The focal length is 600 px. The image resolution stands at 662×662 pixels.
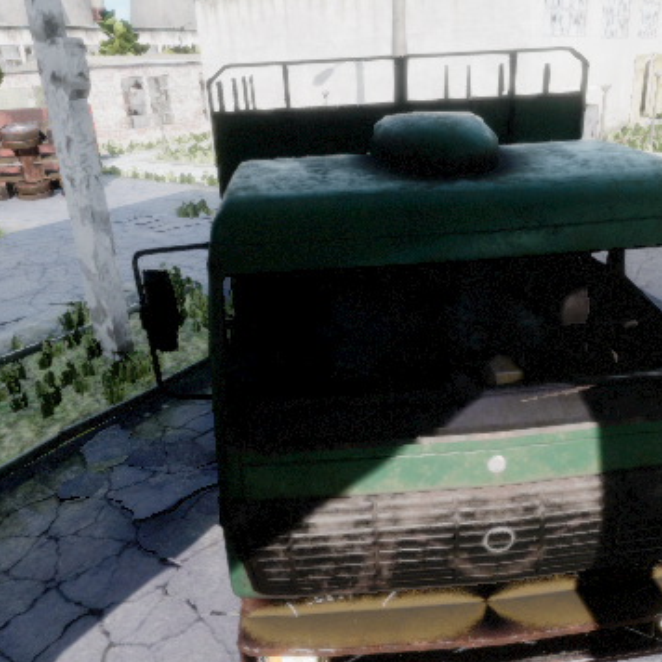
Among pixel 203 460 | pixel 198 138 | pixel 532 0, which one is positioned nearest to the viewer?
pixel 203 460

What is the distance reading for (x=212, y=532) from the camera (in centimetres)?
615

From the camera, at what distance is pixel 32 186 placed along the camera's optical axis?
74.5 ft

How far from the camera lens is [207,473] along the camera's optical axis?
707 centimetres

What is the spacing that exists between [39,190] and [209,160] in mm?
9129

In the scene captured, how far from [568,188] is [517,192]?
0.92 feet

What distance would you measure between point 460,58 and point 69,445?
19091mm

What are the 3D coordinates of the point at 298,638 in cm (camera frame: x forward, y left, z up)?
(353, 18, -171)

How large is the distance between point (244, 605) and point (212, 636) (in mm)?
1793

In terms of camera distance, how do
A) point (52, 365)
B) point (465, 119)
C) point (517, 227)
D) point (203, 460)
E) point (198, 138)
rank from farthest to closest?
point (198, 138) > point (52, 365) > point (203, 460) > point (465, 119) > point (517, 227)

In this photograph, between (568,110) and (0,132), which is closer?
(568,110)

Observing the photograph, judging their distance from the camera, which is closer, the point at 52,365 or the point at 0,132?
the point at 52,365

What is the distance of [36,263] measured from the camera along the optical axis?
15186mm

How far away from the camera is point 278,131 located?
16.6 feet

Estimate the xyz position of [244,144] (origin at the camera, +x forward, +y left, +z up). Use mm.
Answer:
(5107, 754, 1653)

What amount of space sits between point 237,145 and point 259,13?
23902mm

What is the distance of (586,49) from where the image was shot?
24486mm

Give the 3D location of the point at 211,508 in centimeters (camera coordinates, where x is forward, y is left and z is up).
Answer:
(653, 126, -184)

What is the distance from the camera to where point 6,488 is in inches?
278

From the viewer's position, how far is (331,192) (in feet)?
10.6

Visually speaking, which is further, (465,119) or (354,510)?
(465,119)

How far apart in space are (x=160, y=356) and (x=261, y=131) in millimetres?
5286

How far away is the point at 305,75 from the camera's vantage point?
25091mm
